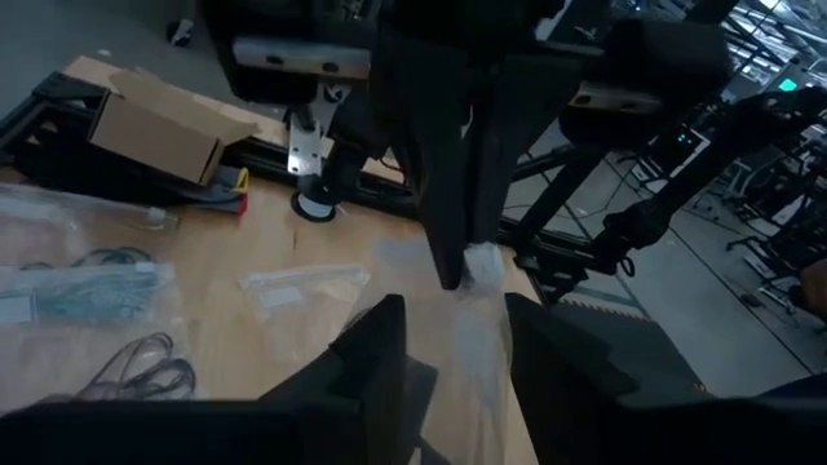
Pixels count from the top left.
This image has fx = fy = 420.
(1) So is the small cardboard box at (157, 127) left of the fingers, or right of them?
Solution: I'm going with left.
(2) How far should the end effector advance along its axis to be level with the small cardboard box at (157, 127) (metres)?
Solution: About 0.32 m, forward only.
